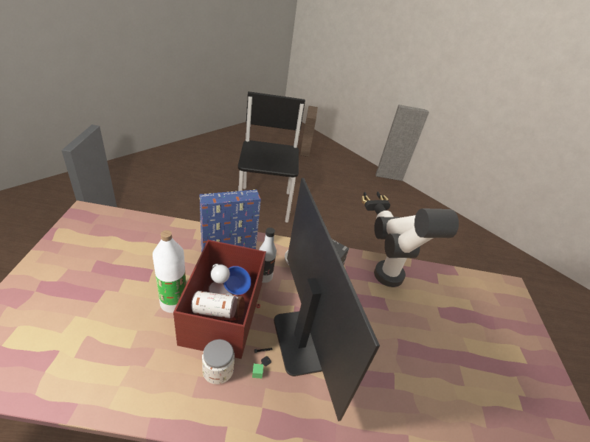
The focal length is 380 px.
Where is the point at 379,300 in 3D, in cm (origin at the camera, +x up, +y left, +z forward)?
(-29.4, -31.1, 138.7)

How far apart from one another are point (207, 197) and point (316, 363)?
642 mm

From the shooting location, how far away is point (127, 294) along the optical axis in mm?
1259

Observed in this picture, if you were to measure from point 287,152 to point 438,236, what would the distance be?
6.344 feet

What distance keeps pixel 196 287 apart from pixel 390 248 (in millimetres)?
689

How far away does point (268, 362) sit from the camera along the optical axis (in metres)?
1.14

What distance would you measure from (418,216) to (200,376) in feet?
2.64

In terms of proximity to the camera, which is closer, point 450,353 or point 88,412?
point 88,412

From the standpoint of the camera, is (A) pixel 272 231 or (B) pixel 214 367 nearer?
(B) pixel 214 367

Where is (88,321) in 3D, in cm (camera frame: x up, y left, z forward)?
(-31.1, 63.9, 116.4)

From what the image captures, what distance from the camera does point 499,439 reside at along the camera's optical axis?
1.06 metres

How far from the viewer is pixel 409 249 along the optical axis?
4.284 ft

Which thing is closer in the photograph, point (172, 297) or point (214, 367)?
point (214, 367)

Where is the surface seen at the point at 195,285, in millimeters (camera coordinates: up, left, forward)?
(-206, 317, 1206)

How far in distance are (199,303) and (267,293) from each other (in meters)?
0.30

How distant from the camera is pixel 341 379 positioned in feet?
3.01

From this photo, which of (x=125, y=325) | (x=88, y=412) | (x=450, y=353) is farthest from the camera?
(x=450, y=353)

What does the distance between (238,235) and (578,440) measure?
1219mm

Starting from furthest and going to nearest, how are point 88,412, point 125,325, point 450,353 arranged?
point 450,353 → point 125,325 → point 88,412

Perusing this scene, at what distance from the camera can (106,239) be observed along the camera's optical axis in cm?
143.0

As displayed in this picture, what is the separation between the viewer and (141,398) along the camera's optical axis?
1.02m

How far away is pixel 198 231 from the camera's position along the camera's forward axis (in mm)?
1531

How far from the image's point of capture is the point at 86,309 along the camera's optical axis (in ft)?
3.92
